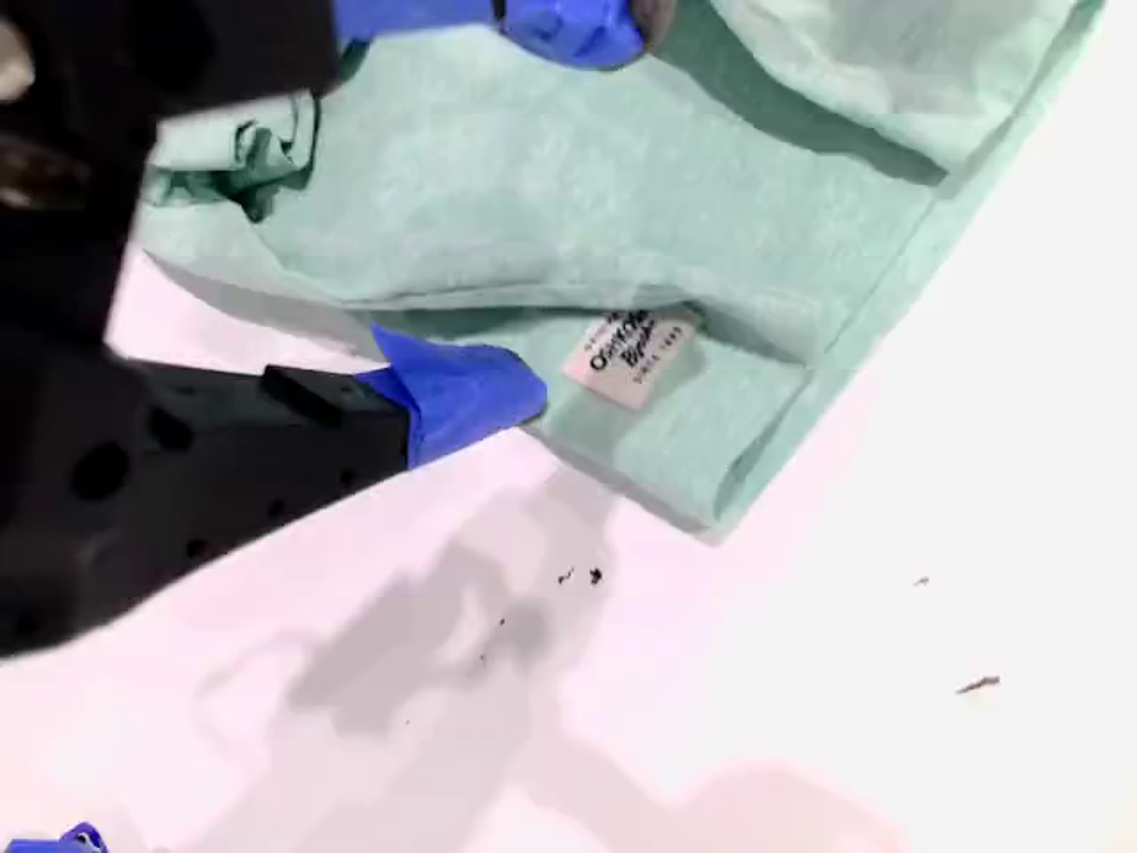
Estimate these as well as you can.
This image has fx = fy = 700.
The white label — how wide is it in reality? (Unit: meters) Answer in JSON.
Answer: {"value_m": 0.02}
